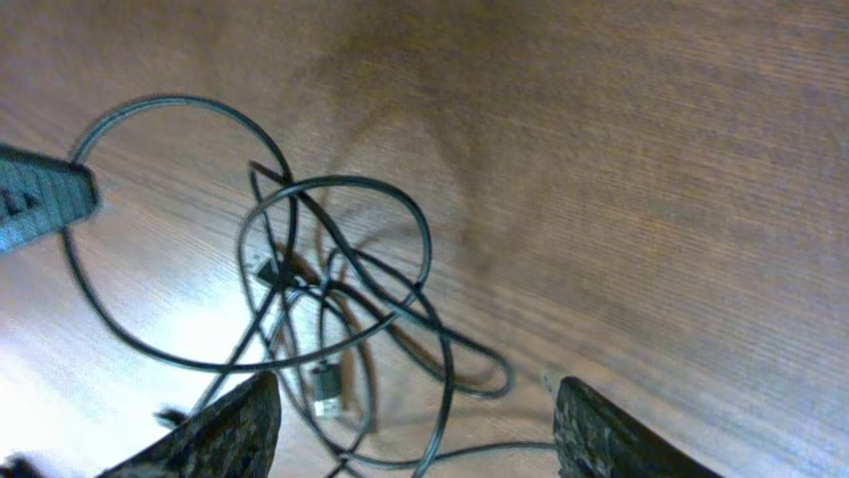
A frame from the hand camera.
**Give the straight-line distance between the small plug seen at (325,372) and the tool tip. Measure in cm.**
15.0

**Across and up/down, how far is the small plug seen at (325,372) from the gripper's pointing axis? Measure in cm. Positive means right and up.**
-5.2, -9.1

